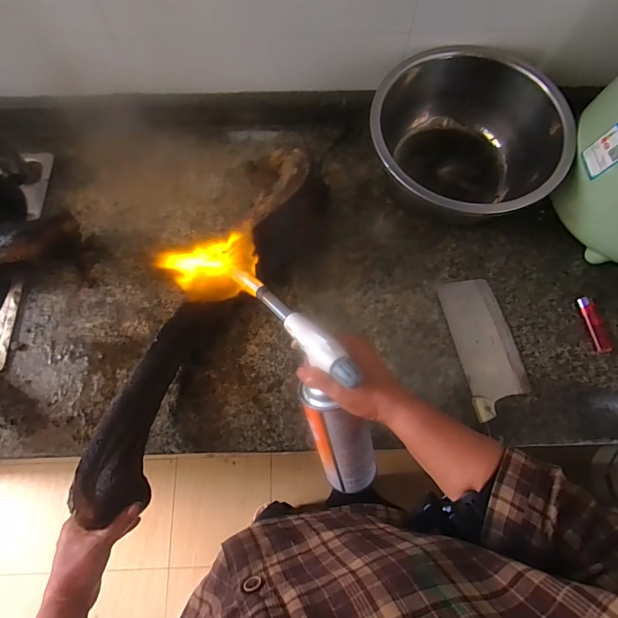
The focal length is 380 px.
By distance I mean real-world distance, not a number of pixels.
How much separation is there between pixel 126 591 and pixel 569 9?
63.35 inches

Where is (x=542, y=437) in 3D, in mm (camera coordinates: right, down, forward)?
(326, 180, 533)

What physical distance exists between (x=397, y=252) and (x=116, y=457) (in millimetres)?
491

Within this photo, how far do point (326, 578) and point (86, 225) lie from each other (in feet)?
2.049

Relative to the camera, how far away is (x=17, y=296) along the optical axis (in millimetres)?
587

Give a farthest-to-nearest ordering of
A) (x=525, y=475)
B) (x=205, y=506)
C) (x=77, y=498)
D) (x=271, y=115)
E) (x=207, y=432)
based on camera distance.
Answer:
1. (x=205, y=506)
2. (x=271, y=115)
3. (x=207, y=432)
4. (x=77, y=498)
5. (x=525, y=475)

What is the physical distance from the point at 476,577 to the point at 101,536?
0.375 meters

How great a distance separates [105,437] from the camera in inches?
17.64

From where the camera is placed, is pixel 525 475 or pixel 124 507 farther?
pixel 124 507

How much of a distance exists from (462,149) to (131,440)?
0.696 meters

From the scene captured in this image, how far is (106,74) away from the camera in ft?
2.122

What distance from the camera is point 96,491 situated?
1.345 ft

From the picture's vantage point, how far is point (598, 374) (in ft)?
1.841

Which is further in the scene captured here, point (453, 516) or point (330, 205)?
point (330, 205)

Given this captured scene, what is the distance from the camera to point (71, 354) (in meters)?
0.563

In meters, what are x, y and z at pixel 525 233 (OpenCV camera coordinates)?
(0.358, -0.125, 0.631)

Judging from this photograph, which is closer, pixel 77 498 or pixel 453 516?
pixel 453 516

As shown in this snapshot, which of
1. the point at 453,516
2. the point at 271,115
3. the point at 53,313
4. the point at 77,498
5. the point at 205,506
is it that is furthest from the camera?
the point at 205,506

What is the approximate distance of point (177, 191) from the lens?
2.176 ft

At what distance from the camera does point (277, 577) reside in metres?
0.271

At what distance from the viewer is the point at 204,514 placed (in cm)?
116.1

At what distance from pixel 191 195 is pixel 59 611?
569 mm

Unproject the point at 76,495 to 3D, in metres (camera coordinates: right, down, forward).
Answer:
(-0.243, 0.195, 0.399)
